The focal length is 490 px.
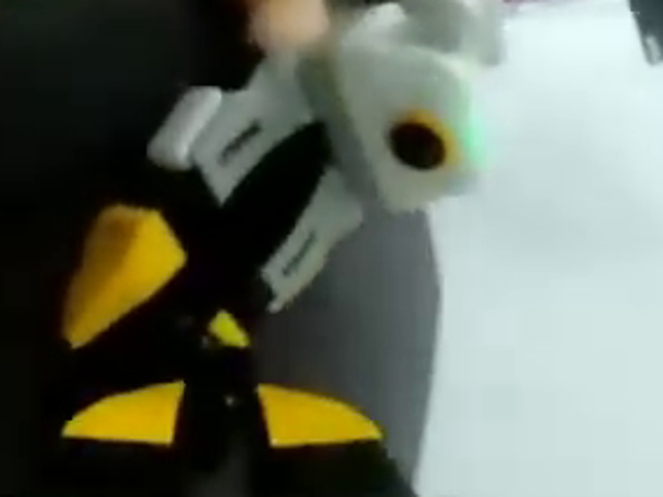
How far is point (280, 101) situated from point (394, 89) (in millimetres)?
45

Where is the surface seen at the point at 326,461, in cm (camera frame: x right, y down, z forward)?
(0.1, 3.9, 8.4)

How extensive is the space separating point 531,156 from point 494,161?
0.096 m

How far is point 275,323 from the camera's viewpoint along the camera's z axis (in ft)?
0.905

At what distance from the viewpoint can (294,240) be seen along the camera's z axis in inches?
7.89

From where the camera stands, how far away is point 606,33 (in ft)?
4.381

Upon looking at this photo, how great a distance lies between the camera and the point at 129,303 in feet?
0.477

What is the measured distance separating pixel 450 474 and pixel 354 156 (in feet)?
1.957

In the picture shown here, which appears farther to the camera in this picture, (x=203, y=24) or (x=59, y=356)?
(x=203, y=24)

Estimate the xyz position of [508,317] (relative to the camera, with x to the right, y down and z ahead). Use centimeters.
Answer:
(30.8, 12.5, 81.4)

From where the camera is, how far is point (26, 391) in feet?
0.402

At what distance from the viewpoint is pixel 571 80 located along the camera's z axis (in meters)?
1.248

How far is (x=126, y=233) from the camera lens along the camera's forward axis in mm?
143

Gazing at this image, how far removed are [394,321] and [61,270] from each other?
0.434m

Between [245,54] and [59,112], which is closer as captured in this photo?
[59,112]

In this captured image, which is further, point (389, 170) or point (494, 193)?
point (494, 193)

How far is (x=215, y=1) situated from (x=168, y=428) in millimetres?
237

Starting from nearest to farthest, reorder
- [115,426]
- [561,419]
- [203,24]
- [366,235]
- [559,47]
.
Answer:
1. [115,426]
2. [203,24]
3. [366,235]
4. [561,419]
5. [559,47]

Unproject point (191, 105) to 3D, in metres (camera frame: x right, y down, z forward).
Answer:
(-0.049, -0.050, 0.163)

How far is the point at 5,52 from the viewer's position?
4.73 inches

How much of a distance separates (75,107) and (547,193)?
39.57 inches

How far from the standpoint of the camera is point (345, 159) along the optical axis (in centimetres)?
20.3

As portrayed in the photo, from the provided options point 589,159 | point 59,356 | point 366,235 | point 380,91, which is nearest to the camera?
point 59,356
